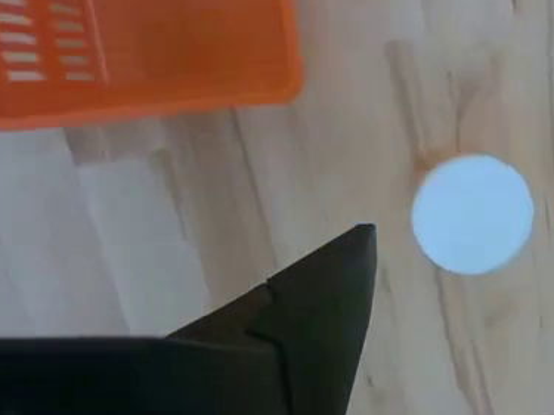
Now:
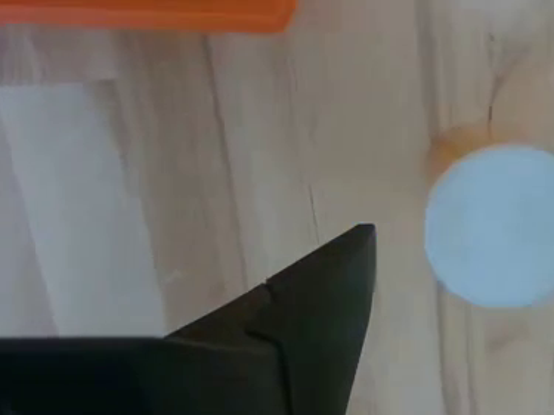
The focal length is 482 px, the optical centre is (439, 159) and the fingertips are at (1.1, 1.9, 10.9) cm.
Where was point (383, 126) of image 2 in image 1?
[374, 156]
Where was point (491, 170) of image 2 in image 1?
[453, 174]
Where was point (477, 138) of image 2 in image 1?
[448, 155]
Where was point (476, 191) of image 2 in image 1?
[444, 190]
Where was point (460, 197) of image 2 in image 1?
[435, 200]
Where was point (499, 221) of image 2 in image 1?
[464, 209]
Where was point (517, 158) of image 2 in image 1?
[470, 163]
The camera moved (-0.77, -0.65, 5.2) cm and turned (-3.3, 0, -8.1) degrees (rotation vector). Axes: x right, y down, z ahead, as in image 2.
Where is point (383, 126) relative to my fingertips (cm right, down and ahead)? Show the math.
Same point in image 1: (374, 156)
Lens distortion: small
Without the rotation = (374, 156) rotated by (3.3, 0, 8.1) degrees = (377, 119)
Disparity in y = 119 − 126 = -7 px, too small to triangulate
Depth by eye ≈ 18.4 cm
Right of the camera = (x − centre x) × depth ÷ focal length = (383 − 439) × 18.4 ÷ 482 = -2.1 cm
Down from the camera = (y − centre y) × depth ÷ focal length = (126 − 159) × 18.4 ÷ 482 = -1.3 cm
From the fingertips = (right, down, depth) − fingertips = (-2.1, -1.3, 18.4) − (1.1, 1.9, 10.9) = (-3.2, -3.2, 7.5) cm
Between the fingers? no
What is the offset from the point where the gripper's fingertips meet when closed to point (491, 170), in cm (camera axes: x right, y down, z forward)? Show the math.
Same point in image 1: (453, 174)
Lens distortion: small
Without the rotation = (453, 174) rotated by (3.3, 0, 8.1) degrees = (453, 148)
Disparity in x = 453 − 491 = -38 px
Pixels from centre = 453 − 439 = 14 px
Depth = (focal length × move right − pixels from centre × move ahead) ÷ disparity = (482 × (-0.77) − 14 × 5.2) ÷ (-38) = (-371.14 − 72.8) ÷ (-38) = -443.94 ÷ (-38) = 11.7 cm
Right of the camera = (x − centre x) × depth ÷ focal length = (491 − 439) × 11.7 ÷ 482 = 1.3 cm
Down from the camera = (y − centre y) × depth ÷ focal length = (170 − 159) × 11.7 ÷ 482 = 0.3 cm
From the fingertips = (right, down, depth) − fingertips = (1.3, 0.3, 11.7) − (1.1, 1.9, 10.9) = (0.2, -1.6, 0.8) cm
Between the fingers? maybe
